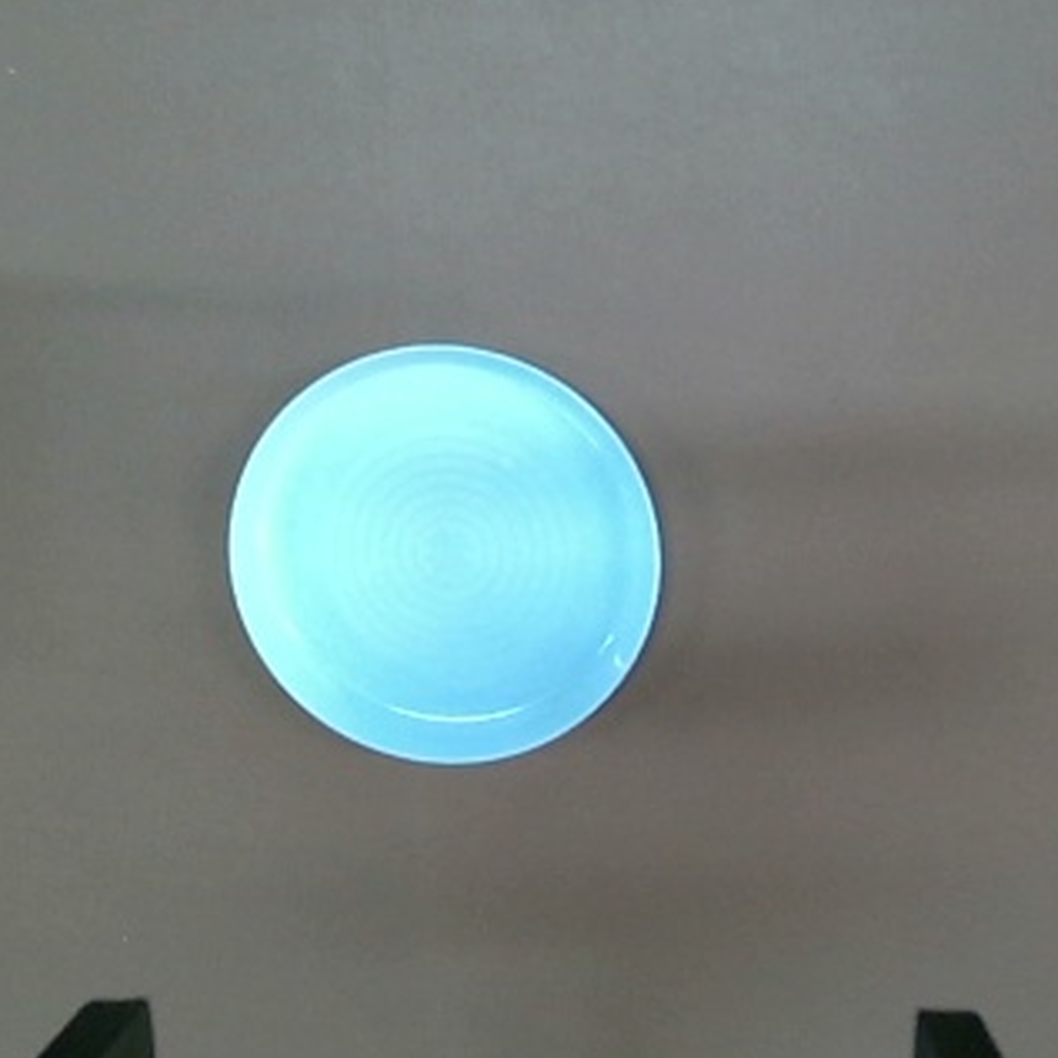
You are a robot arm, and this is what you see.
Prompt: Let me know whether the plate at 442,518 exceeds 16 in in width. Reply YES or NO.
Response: NO

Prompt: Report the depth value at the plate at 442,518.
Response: roughly 0.564 m

